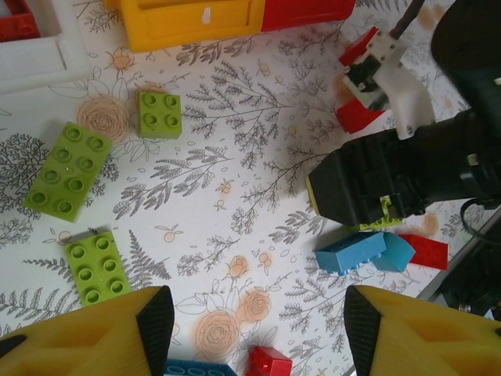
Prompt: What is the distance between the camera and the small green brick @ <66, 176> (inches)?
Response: 8.0 inches.

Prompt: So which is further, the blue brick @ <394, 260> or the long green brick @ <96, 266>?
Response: The blue brick.

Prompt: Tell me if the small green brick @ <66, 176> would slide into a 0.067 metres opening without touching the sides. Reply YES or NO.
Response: YES.

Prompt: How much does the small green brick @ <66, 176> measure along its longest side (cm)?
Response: 6.2 centimetres.

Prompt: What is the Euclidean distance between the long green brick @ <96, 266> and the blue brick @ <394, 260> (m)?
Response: 0.274 metres.

